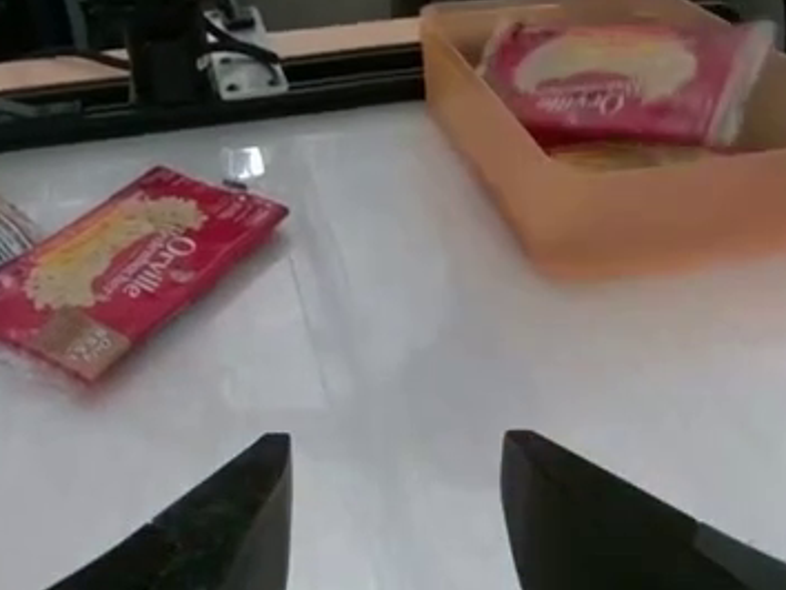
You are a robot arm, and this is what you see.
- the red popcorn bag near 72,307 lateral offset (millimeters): left: 134
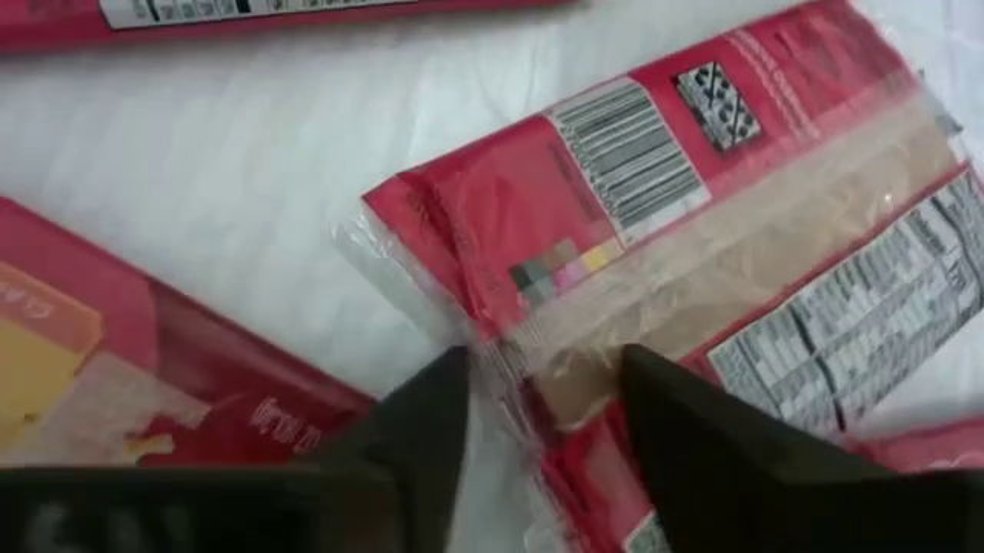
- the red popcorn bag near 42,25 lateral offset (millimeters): left: 97
